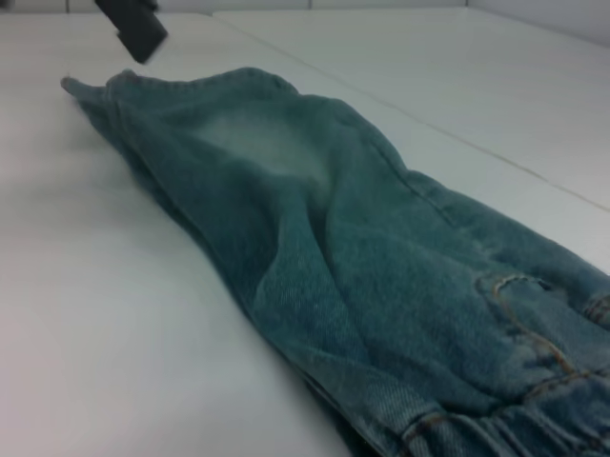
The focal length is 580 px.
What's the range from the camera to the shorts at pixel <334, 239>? 32.6 centimeters
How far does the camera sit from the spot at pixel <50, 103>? 49.0 centimeters
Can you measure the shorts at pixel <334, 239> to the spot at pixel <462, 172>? 18.0 centimeters
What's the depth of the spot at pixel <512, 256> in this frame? 34.4 centimeters
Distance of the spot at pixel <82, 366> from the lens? 24.6 centimeters
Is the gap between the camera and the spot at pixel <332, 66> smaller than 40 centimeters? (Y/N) N
